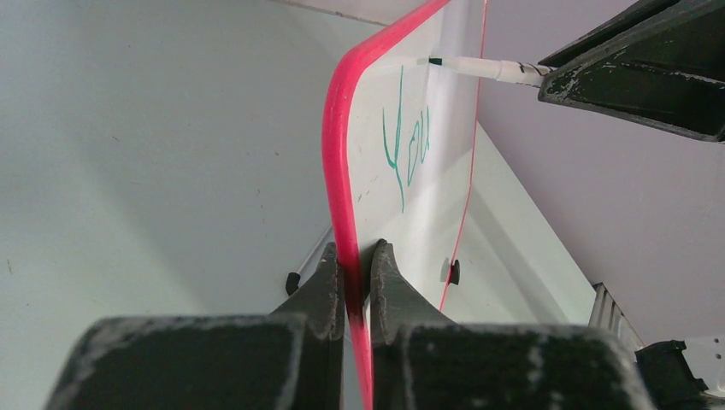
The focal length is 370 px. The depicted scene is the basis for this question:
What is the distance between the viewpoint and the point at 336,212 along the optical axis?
0.107 meters

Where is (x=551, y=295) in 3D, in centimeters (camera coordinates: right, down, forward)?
(31.7, 15.5, 62.5)

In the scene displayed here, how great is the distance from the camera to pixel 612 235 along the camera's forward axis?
775 millimetres

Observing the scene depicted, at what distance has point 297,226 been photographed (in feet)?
1.176

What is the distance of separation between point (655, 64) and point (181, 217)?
0.313 meters

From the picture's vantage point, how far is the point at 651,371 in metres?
0.495

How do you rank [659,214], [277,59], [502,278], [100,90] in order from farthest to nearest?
1. [659,214]
2. [502,278]
3. [277,59]
4. [100,90]

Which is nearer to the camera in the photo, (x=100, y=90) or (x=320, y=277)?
(x=320, y=277)

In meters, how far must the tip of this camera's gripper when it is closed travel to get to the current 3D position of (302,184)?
0.255

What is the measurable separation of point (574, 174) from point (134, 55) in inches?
31.58

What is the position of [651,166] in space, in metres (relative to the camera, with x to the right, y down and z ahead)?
(0.551, -0.076, 0.702)

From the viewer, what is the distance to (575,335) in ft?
0.111

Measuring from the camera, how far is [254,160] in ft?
1.202

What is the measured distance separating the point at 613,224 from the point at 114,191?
2.844 feet

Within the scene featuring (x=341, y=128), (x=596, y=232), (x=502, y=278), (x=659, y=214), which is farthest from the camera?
(x=596, y=232)

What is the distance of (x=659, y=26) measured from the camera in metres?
0.154

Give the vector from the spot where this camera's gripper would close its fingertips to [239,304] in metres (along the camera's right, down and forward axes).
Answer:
(-0.096, 0.058, 0.136)

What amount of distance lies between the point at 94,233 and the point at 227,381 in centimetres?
27.5

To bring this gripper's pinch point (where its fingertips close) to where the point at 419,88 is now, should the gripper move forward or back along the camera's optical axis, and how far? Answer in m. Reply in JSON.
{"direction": "forward", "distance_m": 0.022}

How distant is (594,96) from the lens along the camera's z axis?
17.8 centimetres

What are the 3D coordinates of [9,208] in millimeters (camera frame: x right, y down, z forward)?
(-220, 2, 225)

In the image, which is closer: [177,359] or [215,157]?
[177,359]

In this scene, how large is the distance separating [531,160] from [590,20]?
288 mm

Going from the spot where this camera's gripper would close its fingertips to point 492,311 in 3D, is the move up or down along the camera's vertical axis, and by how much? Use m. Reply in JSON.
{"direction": "down", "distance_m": 0.123}

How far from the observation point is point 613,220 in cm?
76.6

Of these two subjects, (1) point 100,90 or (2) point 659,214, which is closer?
(1) point 100,90

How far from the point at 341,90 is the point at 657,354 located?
61.2cm
